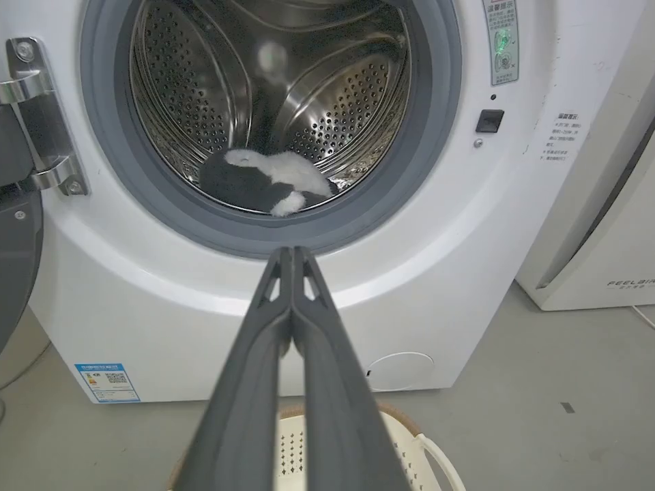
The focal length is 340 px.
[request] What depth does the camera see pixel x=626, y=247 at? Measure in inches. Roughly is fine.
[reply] Its depth is about 27in.
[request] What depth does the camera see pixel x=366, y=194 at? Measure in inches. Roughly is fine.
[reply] Its depth is about 16in.
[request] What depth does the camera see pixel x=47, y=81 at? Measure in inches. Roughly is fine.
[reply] Its depth is about 10in.
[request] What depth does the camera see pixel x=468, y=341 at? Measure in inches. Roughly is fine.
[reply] Its depth is about 21in.
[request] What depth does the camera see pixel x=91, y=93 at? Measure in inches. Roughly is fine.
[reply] Its depth is about 11in.
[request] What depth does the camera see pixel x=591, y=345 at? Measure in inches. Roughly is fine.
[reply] Its depth is about 30in.
